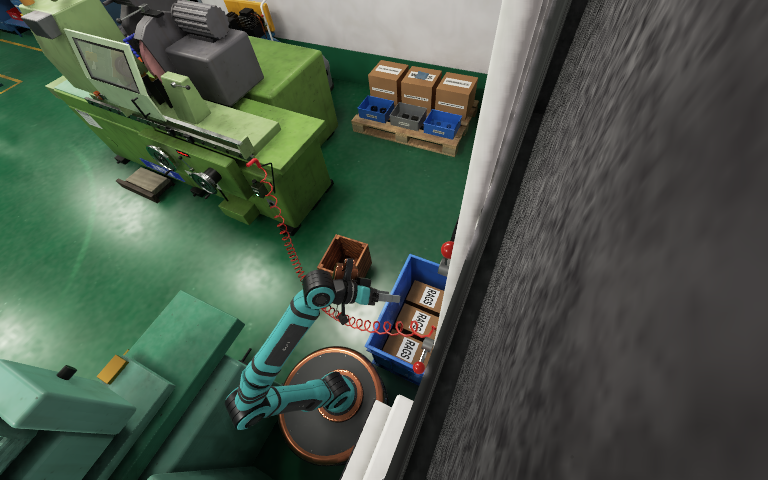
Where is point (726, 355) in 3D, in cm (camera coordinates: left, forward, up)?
(-16.2, 15.3, -5.4)

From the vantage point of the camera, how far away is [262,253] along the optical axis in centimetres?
287.5

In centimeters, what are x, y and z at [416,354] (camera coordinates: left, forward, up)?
(-21.1, 210.9, -74.3)

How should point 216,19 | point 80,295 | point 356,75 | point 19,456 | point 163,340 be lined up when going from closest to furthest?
1. point 19,456
2. point 163,340
3. point 216,19
4. point 80,295
5. point 356,75

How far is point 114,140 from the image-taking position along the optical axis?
3.307 m

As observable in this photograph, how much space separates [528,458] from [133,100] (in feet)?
9.158

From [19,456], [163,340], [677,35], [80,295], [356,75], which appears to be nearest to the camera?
[677,35]

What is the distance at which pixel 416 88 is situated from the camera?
339.0 centimetres

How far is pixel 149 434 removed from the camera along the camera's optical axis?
129.7 cm

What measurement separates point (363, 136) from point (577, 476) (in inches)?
144.59

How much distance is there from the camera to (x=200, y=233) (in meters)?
3.050

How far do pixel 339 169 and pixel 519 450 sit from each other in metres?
3.206

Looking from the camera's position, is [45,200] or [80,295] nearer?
[80,295]

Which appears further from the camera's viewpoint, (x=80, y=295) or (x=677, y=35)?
(x=80, y=295)

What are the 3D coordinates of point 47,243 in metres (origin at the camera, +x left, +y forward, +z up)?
(3.229, 3.117, -0.034)

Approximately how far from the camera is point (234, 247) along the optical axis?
2933 mm

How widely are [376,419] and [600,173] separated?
0.565 metres

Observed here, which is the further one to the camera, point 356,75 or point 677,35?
point 356,75

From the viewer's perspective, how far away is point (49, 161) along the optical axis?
3.803m

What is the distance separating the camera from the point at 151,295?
2723mm

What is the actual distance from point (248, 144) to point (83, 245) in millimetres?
2249

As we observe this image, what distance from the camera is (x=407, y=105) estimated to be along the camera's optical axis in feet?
11.460

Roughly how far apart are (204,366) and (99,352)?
69.25 inches
